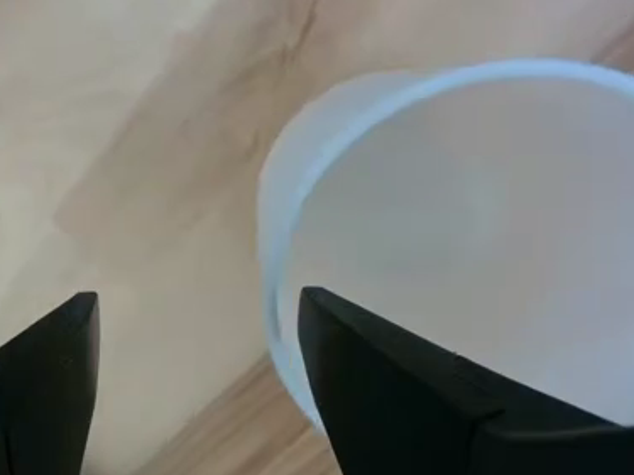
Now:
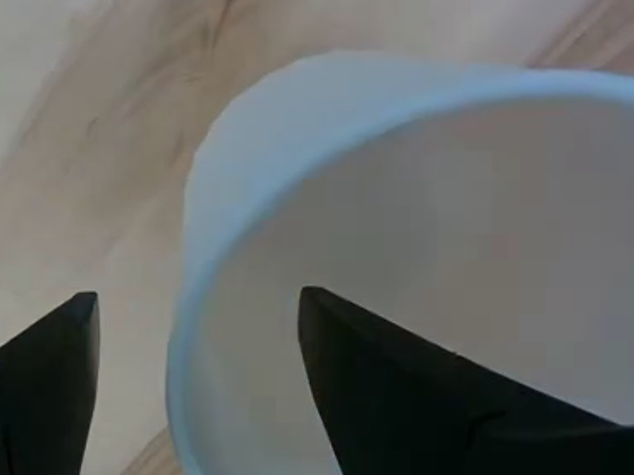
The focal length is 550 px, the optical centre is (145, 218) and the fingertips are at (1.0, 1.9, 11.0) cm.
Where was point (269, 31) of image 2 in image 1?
[338, 53]
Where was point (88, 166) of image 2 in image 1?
[178, 157]
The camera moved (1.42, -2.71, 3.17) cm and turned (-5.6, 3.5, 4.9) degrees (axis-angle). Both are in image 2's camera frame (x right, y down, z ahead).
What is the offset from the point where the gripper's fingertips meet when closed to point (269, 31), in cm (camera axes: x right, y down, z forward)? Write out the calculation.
In image 1: (338, 53)
Lens distortion: small
Corrected for the turn = (338, 53) rotated by (5.6, -3.5, -4.9) degrees = (290, -19)
Disparity in y = -19 - 31 = -50 px
Pixels from centre = -19 - 218 = -237 px
Depth = (focal length · move down - pixels from centre · move ahead) / disparity = (550 · (-2.71) - (-237) · 3.17) / (-50) = (-1490.5 - (-751.29)) / (-50) = -739.21 / (-50) = 14.8 cm
Right of the camera = (x - centre x) · depth / focal length = (269 - 145) · 14.8 / 550 = 3.3 cm
Down from the camera = (y - centre y) · depth / focal length = (31 - 218) · 14.8 / 550 = -5.0 cm
From the fingertips = (right, down, depth) - fingertips = (3.3, -5.0, 14.8) - (1.0, 1.9, 11.0) = (2.3, -6.9, 3.8) cm
Between the fingers? no
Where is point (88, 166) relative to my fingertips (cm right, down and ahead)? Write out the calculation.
In image 1: (178, 157)
Lens distortion: small
Corrected for the turn = (178, 157) rotated by (5.6, -3.5, -4.9) degrees = (137, 101)
Disparity in y = 101 - 166 = -65 px
Pixels from centre = 101 - 218 = -117 px
Depth = (focal length · move down - pixels from centre · move ahead) / disparity = (550 · (-2.71) - (-117) · 3.17) / (-65) = (-1490.5 - (-370.89)) / (-65) = -1119.61 / (-65) = 17.2 cm
Right of the camera = (x - centre x) · depth / focal length = (88 - 145) · 17.2 / 550 = -1.8 cm
Down from the camera = (y - centre y) · depth / focal length = (166 - 218) · 17.2 / 550 = -1.6 cm
From the fingertips = (right, down, depth) - fingertips = (-1.8, -1.6, 17.2) - (1.0, 1.9, 11.0) = (-2.8, -3.5, 6.2) cm
Between the fingers? no
